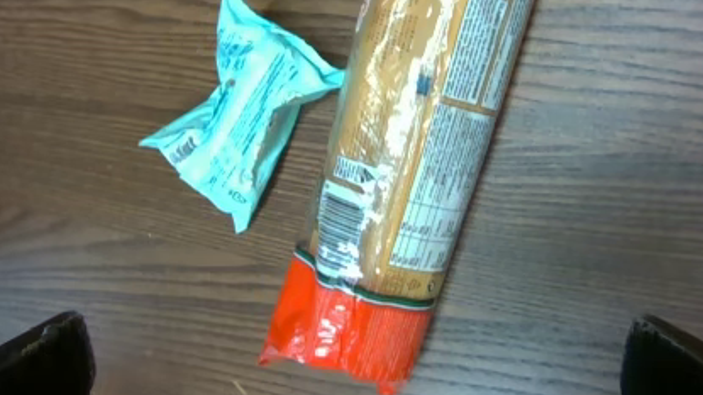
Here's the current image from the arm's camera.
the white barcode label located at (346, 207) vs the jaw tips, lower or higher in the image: higher
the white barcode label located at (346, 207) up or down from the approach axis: down
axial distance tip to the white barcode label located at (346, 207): 15.6 cm
